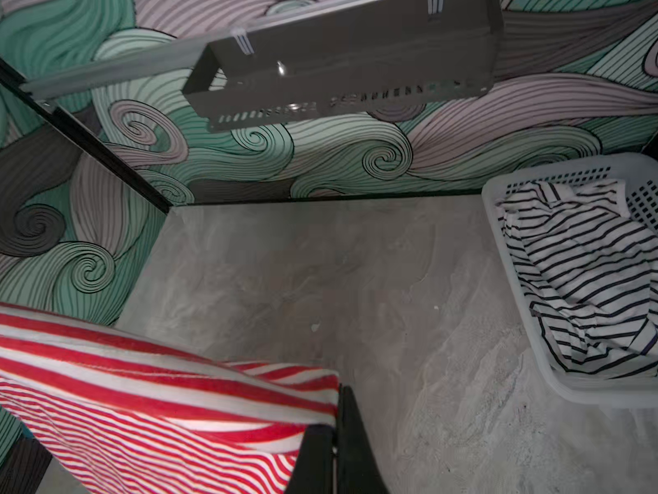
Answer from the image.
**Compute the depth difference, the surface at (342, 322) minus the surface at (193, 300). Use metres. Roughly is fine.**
Approximately -0.12 meters

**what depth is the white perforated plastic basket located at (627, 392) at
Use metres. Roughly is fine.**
Approximately 0.34 meters

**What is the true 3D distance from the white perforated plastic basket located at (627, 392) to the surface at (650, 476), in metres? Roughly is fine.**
Approximately 0.15 meters

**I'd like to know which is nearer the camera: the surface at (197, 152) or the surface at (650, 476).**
The surface at (650, 476)

